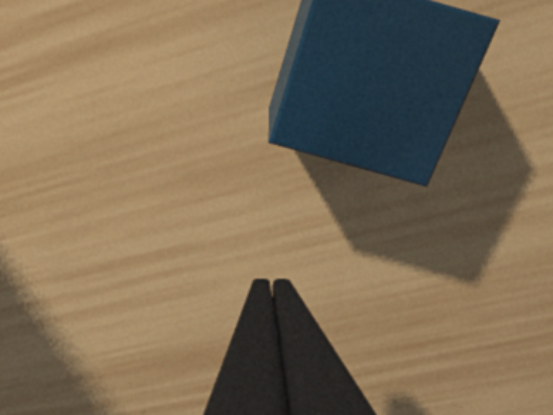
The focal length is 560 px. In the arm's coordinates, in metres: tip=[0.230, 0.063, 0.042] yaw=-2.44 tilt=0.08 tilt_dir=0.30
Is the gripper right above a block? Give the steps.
Block: at (376, 76)
Where the gripper would land: (270, 193)
Error right in the picture ≈ 0.022 m
Error up in the picture ≈ 0.044 m
Picture right, in the arm's axes = (cos(yaw), sin(yaw)) = (cos(-2.44), sin(-2.44)) = (-0.764, -0.645)
Picture up, in the arm's axes = (-sin(yaw), cos(yaw)) = (0.645, -0.764)
Move = error right × picture right + error up × picture up = 0.022 × (-0.764, -0.645) + 0.044 × (0.645, -0.764) = (0.012, -0.048) m
Target = tip + move = (0.230, 0.063) + (0.012, -0.048) = (0.242, 0.015) m
Length of the move = √(0.012² + (-0.048)²) = 0.049 m
Lined up (within 0.02 m)? 0.049 ≥ 0.02, so no
